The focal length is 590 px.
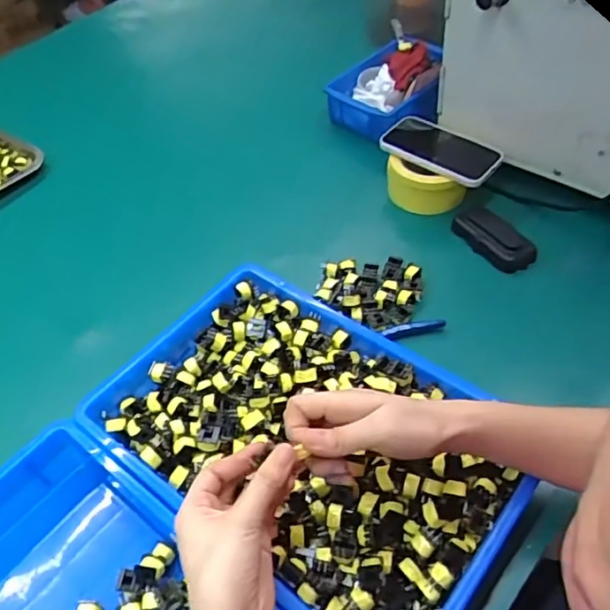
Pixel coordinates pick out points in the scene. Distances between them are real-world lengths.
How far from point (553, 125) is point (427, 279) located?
25.2cm

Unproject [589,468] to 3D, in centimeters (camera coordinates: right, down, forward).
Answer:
(21.9, 12.6, 45.4)

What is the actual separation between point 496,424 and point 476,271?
0.316 metres

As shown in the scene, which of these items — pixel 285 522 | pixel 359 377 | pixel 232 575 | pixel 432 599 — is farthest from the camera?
pixel 359 377

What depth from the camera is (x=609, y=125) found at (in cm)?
65.2

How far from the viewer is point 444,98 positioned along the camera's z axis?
785 mm

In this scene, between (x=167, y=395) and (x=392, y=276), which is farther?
(x=392, y=276)

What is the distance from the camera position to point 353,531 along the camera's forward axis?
0.463m

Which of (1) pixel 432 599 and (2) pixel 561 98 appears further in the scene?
(2) pixel 561 98

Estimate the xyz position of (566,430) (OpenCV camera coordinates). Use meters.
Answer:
(0.197, 0.095, 0.445)

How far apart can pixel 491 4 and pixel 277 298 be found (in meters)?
0.411

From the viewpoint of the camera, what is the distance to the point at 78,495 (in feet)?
1.866

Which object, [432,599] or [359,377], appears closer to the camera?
[432,599]

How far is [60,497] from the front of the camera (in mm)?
561

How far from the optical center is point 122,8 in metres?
1.232

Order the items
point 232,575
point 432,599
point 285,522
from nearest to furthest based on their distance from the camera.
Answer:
point 232,575 < point 432,599 < point 285,522

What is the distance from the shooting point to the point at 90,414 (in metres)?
0.548

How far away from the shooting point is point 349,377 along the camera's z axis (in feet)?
1.787

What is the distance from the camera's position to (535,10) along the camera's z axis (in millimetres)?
658

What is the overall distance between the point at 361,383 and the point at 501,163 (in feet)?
1.286

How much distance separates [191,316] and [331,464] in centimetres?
26.8

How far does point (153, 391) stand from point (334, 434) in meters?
0.257

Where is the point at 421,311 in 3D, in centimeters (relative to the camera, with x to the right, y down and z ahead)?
(13.0, 0.7, 65.8)
